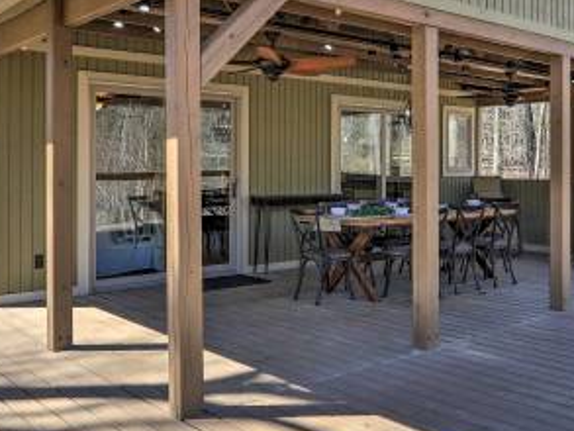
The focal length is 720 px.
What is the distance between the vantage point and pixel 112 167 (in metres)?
6.74

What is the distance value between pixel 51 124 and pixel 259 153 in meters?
3.31

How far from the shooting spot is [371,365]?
13.9 feet

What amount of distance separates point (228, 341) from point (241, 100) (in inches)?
129

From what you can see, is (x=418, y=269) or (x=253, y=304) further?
(x=253, y=304)

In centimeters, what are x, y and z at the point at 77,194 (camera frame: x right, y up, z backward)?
(-182, 20, -652)

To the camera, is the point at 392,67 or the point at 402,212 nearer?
the point at 402,212

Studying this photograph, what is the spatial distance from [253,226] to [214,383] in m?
3.79

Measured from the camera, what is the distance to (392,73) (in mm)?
8728

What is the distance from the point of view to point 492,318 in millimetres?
5410

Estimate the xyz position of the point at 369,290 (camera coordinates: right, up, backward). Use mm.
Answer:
(710, -622, -6029)

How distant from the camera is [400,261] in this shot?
7.55 m

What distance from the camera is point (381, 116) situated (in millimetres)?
8875

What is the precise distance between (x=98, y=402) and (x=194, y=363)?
58cm

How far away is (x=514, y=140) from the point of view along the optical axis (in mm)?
23465

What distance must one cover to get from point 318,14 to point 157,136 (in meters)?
2.69

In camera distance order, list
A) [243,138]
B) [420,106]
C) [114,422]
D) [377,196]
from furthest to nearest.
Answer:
[377,196], [243,138], [420,106], [114,422]

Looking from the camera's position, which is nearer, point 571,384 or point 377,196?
point 571,384

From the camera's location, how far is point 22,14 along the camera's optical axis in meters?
5.04

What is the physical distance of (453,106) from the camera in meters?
9.88

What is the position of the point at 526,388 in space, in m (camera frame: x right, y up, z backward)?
(1.26, -0.90, -3.73)

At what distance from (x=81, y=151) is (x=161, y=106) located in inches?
34.5

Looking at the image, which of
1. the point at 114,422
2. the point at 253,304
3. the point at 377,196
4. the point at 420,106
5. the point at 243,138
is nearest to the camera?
the point at 114,422
